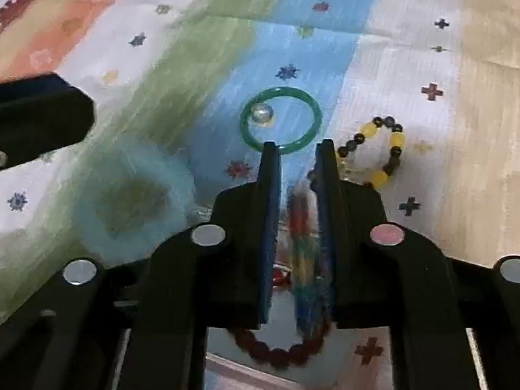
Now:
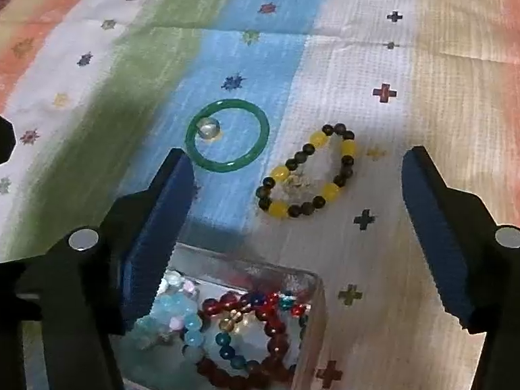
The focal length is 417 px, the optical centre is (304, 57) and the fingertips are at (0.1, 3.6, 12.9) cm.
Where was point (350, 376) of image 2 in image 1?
[390, 352]
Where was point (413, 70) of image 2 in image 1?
[458, 74]
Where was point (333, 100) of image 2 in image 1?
[383, 95]
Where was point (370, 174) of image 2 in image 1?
[416, 165]
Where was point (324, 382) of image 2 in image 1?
[363, 358]
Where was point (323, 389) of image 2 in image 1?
[362, 365]
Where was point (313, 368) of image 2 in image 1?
[352, 344]
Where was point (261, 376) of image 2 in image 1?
[300, 351]
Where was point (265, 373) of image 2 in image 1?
[304, 348]
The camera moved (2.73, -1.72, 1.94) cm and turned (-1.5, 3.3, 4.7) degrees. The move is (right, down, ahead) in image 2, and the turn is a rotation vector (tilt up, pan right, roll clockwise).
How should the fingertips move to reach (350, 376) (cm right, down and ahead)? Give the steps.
Same point in image 1: (390, 352)
Lens distortion: too large to triangulate
Estimated depth ≈ 19.5 cm
Right of the camera ≈ 2.8 cm
Down from the camera ≈ 19.1 cm
From the fingertips = (right, down, depth) - fingertips = (2.8, 19.1, 19.5) - (0.1, 3.6, 12.9) = (2.7, 15.5, 6.6) cm
Would closing now pinch that exact spot? no
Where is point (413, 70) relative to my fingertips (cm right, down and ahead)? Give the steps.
Same point in image 1: (458, 74)
Lens distortion: too large to triangulate
Estimated depth ≈ 36.9 cm
Right of the camera ≈ 9.9 cm
Down from the camera ≈ 1.2 cm
From the fingertips = (right, down, depth) - fingertips = (9.9, 1.2, 36.9) - (0.1, 3.6, 12.9) = (9.8, -2.4, 24.0) cm
Would closing now pinch that exact spot? no
